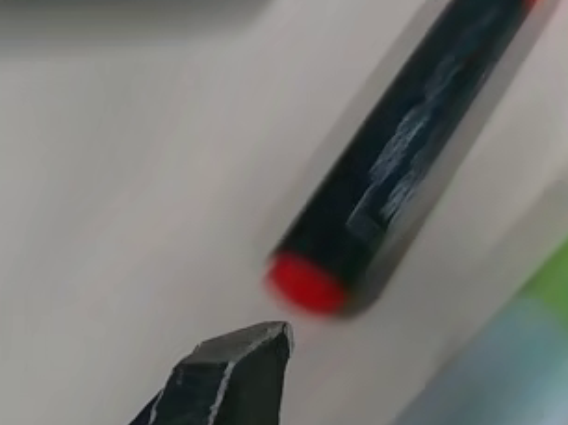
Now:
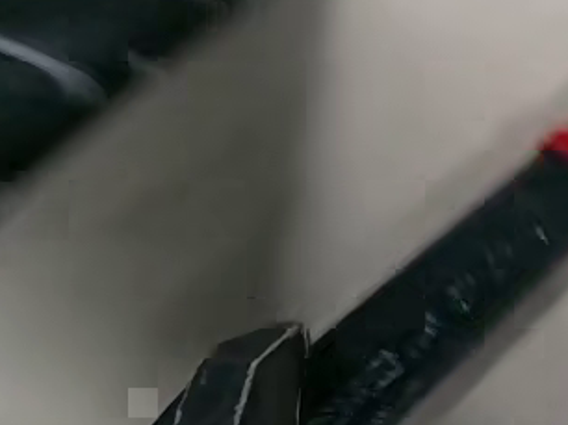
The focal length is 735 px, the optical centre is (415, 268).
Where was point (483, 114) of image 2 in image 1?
out of view
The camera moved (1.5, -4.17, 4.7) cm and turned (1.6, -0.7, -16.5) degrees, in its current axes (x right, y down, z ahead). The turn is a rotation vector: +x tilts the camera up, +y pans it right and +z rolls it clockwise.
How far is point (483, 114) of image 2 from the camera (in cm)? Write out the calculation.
Match in image 1: out of view, so can't triangulate
Depth by eye ≈ 15.0 cm
